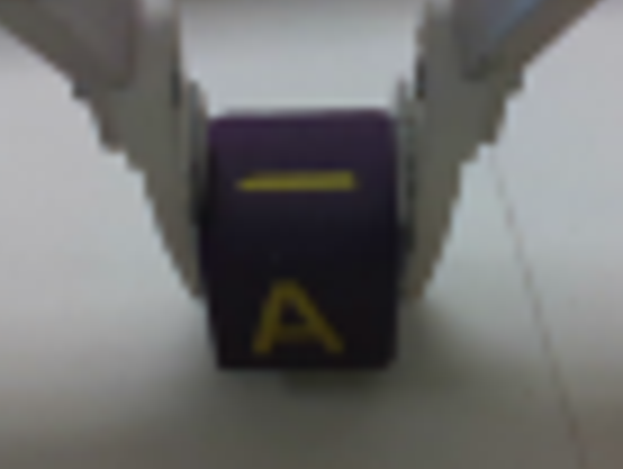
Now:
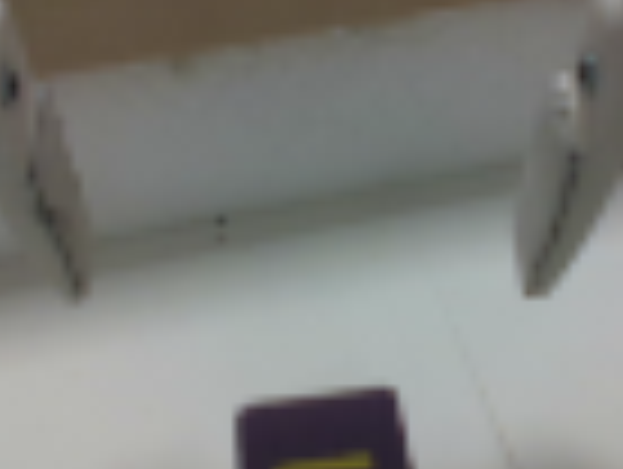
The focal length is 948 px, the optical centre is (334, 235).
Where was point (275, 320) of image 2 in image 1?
[283, 67]
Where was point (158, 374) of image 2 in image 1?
hidden
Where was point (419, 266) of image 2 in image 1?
hidden
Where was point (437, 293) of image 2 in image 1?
hidden
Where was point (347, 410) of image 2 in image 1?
[334, 129]
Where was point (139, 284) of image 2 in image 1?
hidden
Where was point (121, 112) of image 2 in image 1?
out of view
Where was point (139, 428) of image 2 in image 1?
hidden
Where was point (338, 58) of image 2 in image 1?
out of view
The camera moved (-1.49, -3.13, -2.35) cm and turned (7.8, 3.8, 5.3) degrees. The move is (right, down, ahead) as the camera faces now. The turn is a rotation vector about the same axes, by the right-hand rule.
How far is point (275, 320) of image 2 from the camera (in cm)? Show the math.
Match in image 1: (283, 67)
Lens distortion: small
Without the rotation = (283, 67) rotated by (-7.8, -3.8, -5.3) degrees = (212, 205)
Disparity in y = 205 - 320 = -115 px
Pixels from centre = 205 - 235 = -30 px
Depth = (focal length × move down - pixels from centre × move ahead) / disparity = (948 × (-3.13) - (-30) × (-2.35)) / (-115) = (-2967.24 - 70.5) / (-115) = -3037.74 / (-115) = 26.4 cm
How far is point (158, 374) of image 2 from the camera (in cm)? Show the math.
Match in image 1: hidden, so can't triangulate
Estimated depth ≈ 25.4 cm
